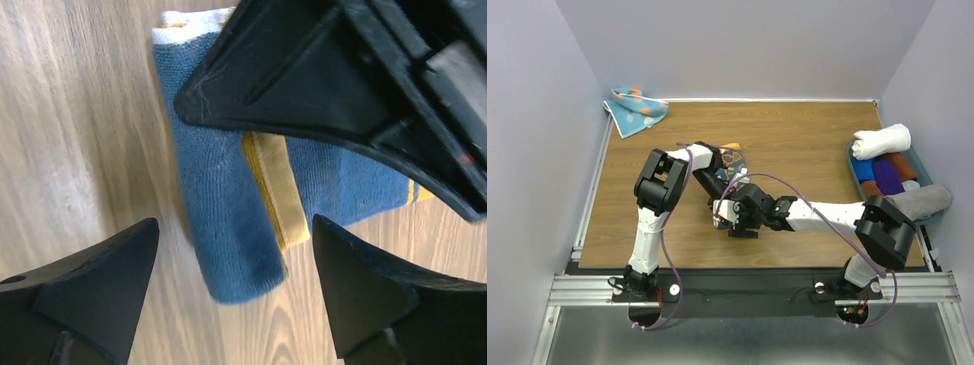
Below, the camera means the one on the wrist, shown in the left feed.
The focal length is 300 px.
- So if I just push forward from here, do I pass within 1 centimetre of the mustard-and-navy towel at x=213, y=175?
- no
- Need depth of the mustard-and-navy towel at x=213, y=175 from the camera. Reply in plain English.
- The depth is 13.8 centimetres.
